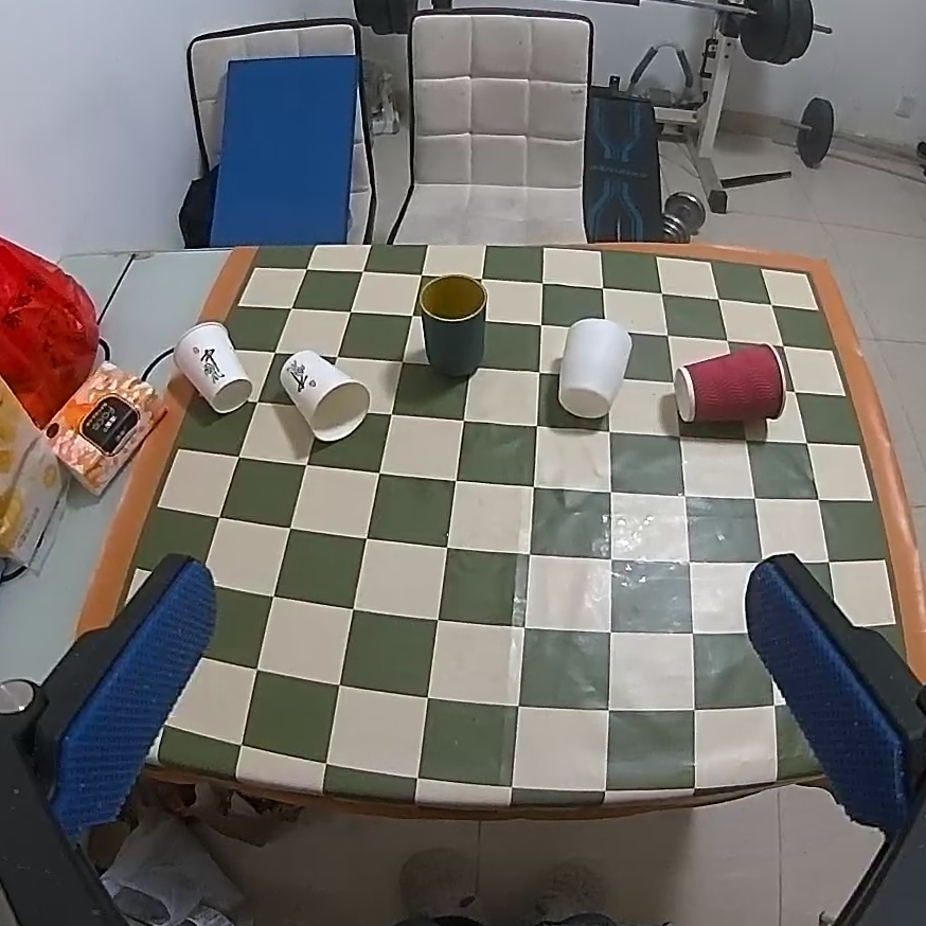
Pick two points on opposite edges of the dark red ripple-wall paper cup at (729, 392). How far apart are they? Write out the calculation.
Real size ≈ 7.0 cm
Edge pixels: (727, 356), (732, 421)
Size in pixels = √((732 - 727)² + (421 - 356)²) = 65 px
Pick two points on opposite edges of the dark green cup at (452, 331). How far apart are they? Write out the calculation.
Real size ≈ 11.3 cm
Edge pixels: (452, 275), (452, 376)
Size in pixels = 376 - 275 = 101 px
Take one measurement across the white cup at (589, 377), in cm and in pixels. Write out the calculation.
Real size ≈ 11.0 cm
Edge pixels: (580, 416), (604, 319)
Size in pixels = √((604 - 580)² + (416 - 319)²) = 100 px
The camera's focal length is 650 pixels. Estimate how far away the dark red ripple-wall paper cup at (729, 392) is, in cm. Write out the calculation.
Distance from the camera = focal length × real size / size in pixels = 650 × 7.0 / 65 = 70.0 cm
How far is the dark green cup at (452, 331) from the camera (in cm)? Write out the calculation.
Distance from the camera = focal length × real size / size in pixels = 650 × 11.3 / 101 = 72.7 cm
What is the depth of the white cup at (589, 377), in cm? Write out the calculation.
Distance from the camera = focal length × real size / size in pixels = 650 × 11.0 / 100 = 71.5 cm
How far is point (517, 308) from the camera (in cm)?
82.7
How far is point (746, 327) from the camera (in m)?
0.809
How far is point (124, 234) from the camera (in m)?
1.122
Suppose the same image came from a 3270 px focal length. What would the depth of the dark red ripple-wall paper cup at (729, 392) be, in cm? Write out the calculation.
Distance from the camera = focal length × real size / size in pixels = 3270 × 7.0 / 65 = 352.2 cm
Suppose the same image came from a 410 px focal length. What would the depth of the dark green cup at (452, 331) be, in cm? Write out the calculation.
Distance from the camera = focal length × real size / size in pixels = 410 × 11.3 / 101 = 45.9 cm
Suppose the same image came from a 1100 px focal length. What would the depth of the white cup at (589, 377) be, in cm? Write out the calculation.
Distance from the camera = focal length × real size / size in pixels = 1100 × 11.0 / 100 = 121.0 cm
